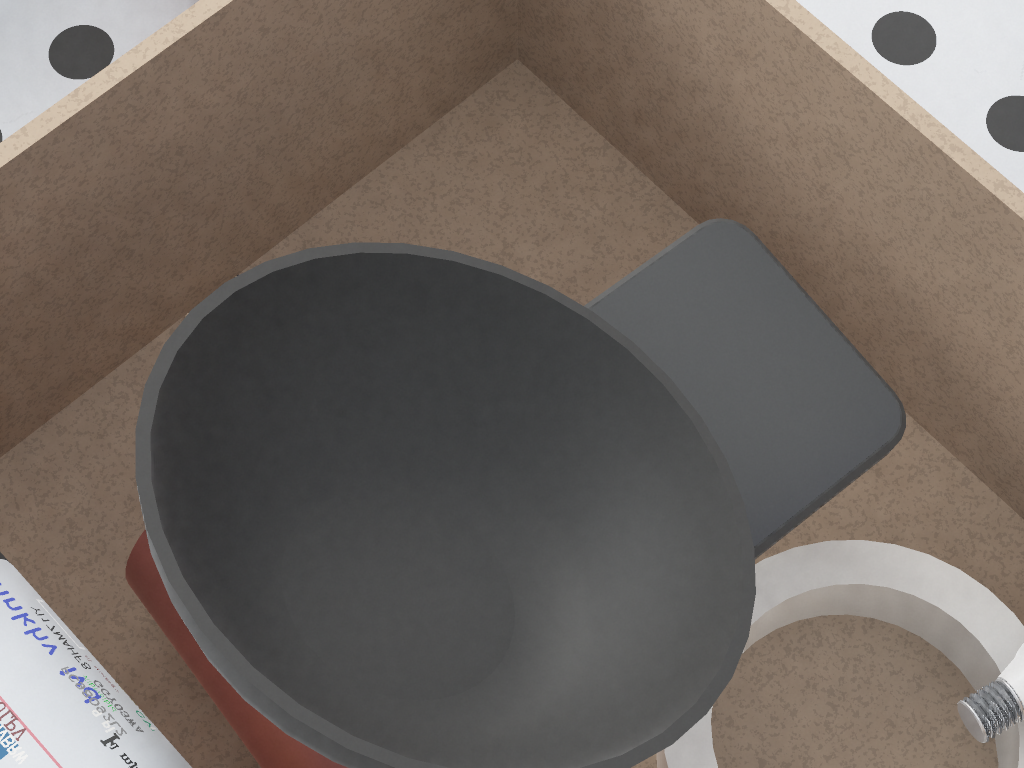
Prompt: What's farther from the viewpoint: the point at 345,47 or the point at 251,311?
Response: point at 345,47

Prompt: In this picture, how far from the camera is the bowl at 441,515? Measure in cm. Just the number.
Response: 46.8

Prompt: Looking at this photo, what's the depth of the point at 904,169? Measure in cm. Just the number.
Response: 49.2

Prompt: Where along the depth axis is the point at 383,36, counting from the camera? Measure in cm. Just the number.
Response: 55.5

Prompt: depth check: the point at 768,582 beyond the point at 943,95?
Response: No

Prompt: the depth at the point at 614,18? Measure in cm. Just the number.
Response: 55.8

